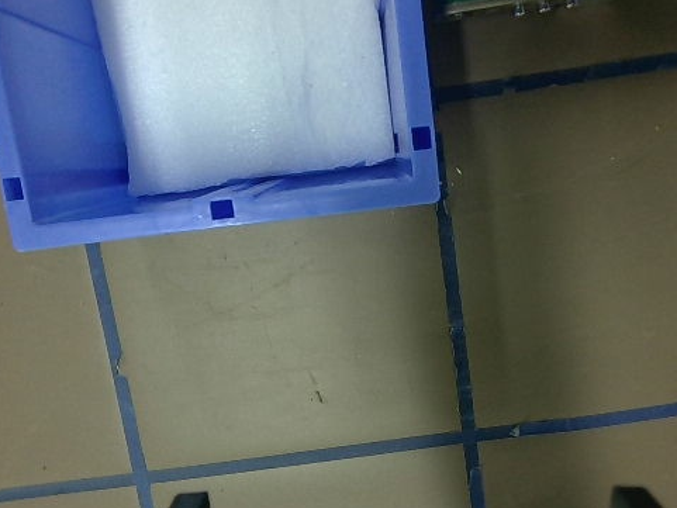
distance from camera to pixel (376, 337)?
452 millimetres

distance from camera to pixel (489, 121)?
426 millimetres

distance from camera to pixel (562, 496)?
466 millimetres

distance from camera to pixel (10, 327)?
461 millimetres

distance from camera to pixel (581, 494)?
465 millimetres

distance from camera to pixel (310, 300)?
450 millimetres

